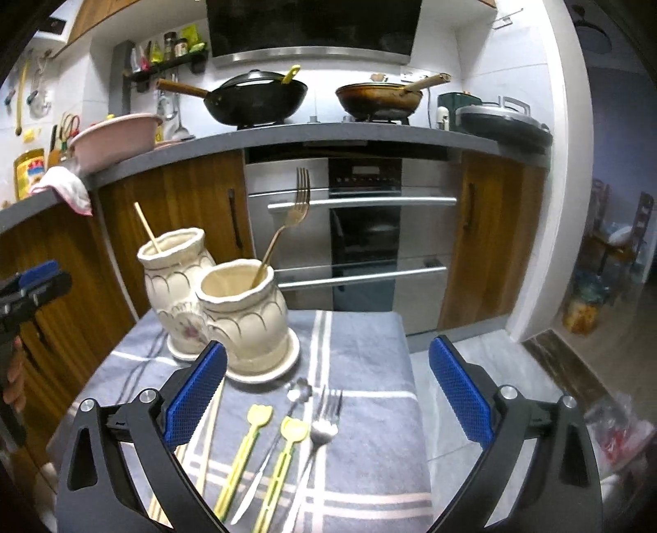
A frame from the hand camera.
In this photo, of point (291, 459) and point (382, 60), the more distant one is point (382, 60).
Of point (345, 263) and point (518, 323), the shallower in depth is point (345, 263).
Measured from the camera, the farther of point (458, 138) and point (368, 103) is point (368, 103).
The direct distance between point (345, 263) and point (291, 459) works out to 56 cm.
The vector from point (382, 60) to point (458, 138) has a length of 71 cm.
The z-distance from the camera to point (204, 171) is 52 cm.
